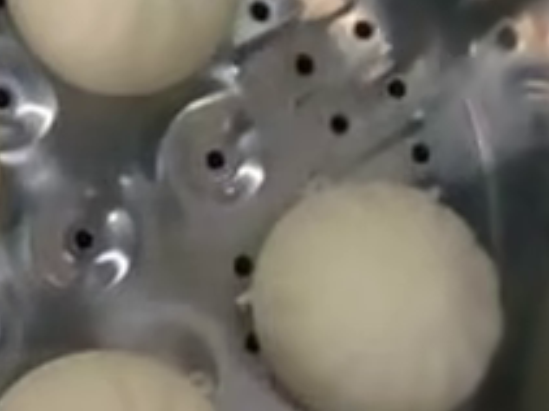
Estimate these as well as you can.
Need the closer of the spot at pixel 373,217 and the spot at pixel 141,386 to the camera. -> It's the spot at pixel 141,386.
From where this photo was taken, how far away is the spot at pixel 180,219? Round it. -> Somewhere near 28 cm.
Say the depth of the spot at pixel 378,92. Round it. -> The depth is 30 cm.
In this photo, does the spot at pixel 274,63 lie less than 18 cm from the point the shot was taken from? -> no
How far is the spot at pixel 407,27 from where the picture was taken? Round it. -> About 30 cm from the camera.
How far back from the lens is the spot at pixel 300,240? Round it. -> Around 26 cm.
